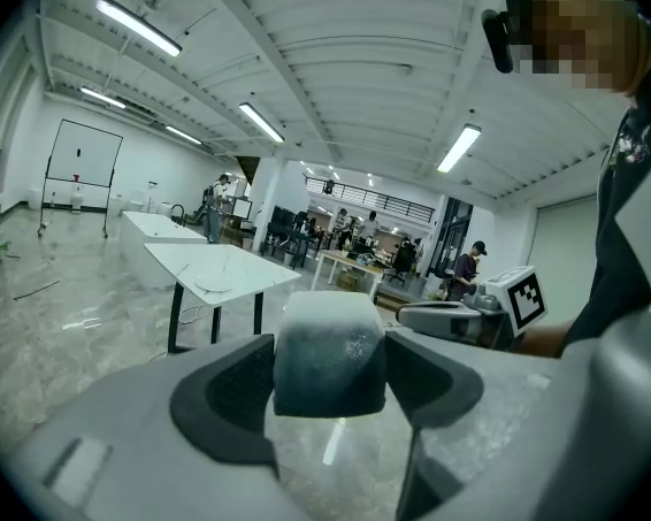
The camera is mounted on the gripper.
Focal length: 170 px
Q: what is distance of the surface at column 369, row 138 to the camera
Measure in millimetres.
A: 2700 mm
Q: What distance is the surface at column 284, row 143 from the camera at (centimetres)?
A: 397.3 cm
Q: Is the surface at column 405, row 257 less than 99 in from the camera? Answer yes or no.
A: no
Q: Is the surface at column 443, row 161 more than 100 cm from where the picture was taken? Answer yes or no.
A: yes
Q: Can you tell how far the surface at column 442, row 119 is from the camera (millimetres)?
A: 1494 mm
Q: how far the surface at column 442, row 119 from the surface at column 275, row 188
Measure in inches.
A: 160.4 in
